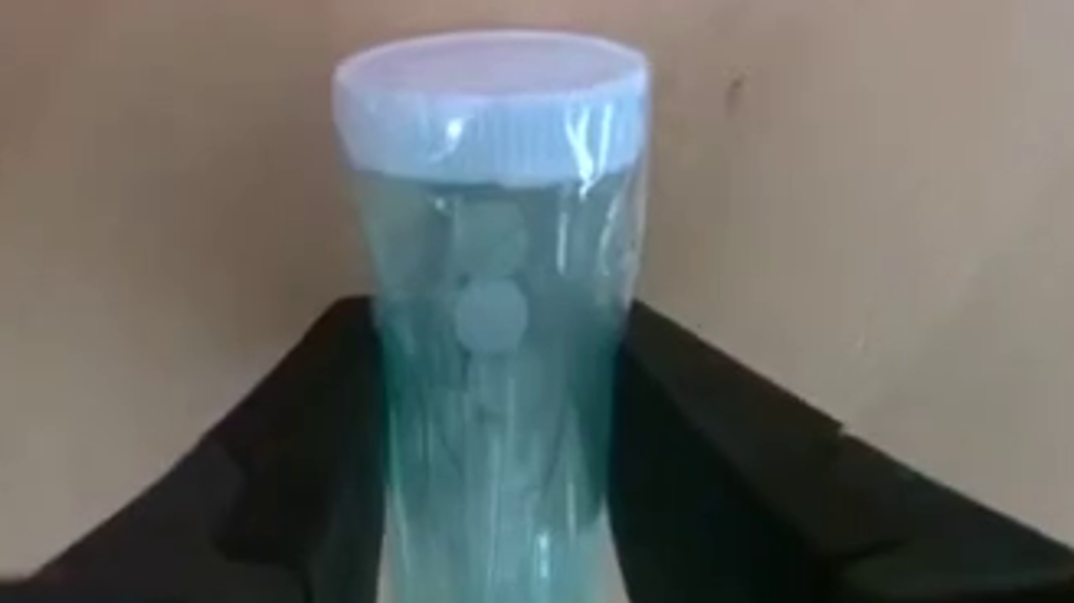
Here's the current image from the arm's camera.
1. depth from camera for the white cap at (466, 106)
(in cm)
9.0 cm
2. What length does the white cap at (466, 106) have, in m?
0.028 m
